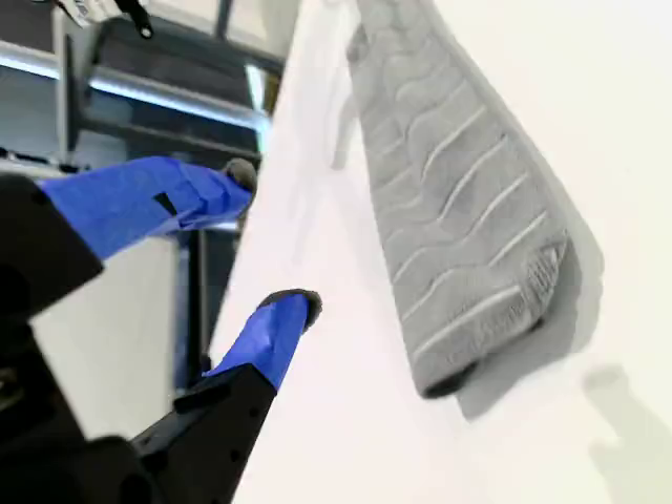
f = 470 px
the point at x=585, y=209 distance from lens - 18.5 centimeters.
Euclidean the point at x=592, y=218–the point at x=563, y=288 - 3.0 centimeters.
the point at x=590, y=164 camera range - 18.4 centimeters.
